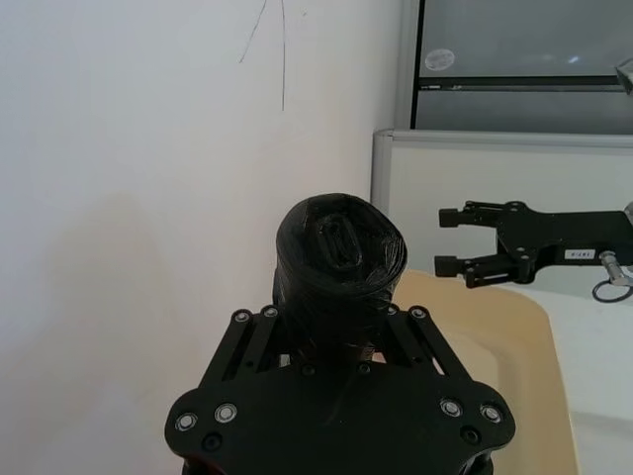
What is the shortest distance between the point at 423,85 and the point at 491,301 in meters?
0.801

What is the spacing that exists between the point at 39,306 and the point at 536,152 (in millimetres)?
864

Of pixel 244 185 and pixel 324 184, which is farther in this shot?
pixel 324 184

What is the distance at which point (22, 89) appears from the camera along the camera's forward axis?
14.0 centimetres

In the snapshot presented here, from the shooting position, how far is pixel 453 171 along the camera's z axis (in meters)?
0.841

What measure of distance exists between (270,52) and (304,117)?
0.102 metres

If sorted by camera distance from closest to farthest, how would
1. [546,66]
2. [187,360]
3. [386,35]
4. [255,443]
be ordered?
[255,443] → [187,360] → [386,35] → [546,66]

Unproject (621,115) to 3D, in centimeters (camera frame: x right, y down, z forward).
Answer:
(78.9, -31.9, 99.4)

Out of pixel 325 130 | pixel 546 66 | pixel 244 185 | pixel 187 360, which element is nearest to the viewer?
pixel 187 360

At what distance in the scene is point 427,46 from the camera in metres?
1.067

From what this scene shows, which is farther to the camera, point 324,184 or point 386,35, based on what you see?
point 386,35

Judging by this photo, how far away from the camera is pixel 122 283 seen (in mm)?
198

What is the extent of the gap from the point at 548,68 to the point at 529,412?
0.955 m

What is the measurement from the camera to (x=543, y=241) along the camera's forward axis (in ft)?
0.981

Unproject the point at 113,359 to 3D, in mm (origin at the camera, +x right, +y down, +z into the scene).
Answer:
(-104, 62, 199)

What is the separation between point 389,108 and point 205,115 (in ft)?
2.897

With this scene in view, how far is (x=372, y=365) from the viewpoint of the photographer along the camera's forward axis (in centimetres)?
11.8

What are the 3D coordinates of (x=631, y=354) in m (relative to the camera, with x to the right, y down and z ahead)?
(0.662, 0.243, 0.808)

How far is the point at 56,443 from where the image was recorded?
174 millimetres

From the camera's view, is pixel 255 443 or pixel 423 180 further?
pixel 423 180

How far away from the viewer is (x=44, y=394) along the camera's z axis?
16.5 cm

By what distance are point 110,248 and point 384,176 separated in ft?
2.493

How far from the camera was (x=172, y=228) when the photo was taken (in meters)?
0.230
